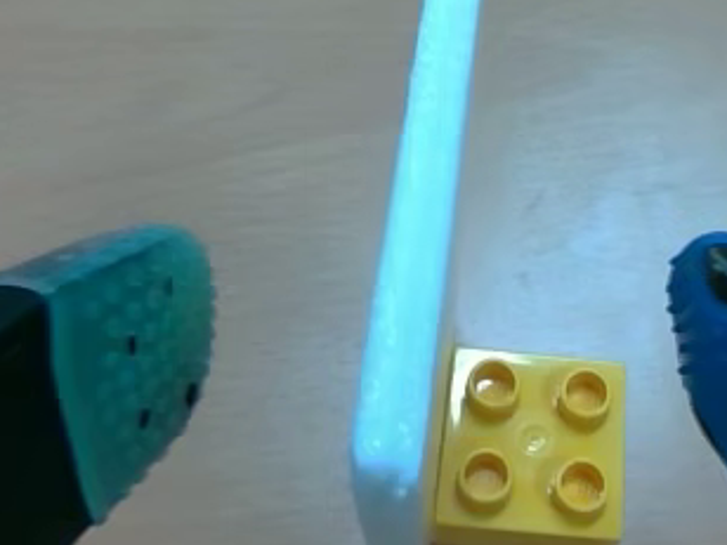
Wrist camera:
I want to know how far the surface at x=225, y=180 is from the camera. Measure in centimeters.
22.2cm.

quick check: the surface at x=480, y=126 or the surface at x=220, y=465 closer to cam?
The surface at x=220, y=465.

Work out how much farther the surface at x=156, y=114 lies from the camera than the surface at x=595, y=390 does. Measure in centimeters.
6.3cm.

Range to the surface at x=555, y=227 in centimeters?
20.9cm.

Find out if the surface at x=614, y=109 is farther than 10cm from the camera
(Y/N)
Y.

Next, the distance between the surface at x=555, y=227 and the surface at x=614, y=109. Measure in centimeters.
3.8cm.

